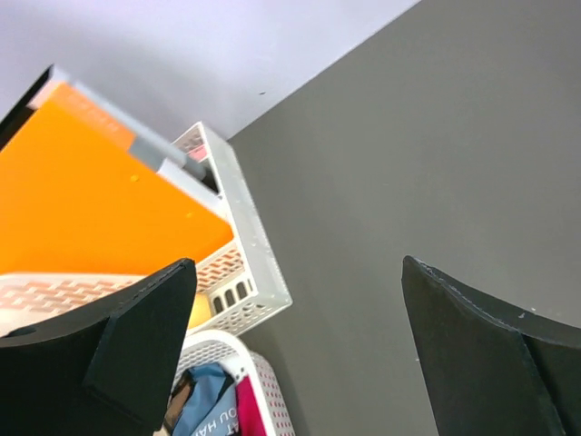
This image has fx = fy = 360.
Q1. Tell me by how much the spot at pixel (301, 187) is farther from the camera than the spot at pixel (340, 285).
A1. Seen from the camera, the spot at pixel (301, 187) lies further off than the spot at pixel (340, 285) by about 84 mm.

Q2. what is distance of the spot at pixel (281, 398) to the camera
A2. Along the camera's viewing axis, the spot at pixel (281, 398) is 441 mm out.

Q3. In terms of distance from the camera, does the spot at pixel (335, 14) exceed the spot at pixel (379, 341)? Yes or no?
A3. yes

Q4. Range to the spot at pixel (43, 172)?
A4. Looking through the camera, the spot at pixel (43, 172) is about 375 mm away.

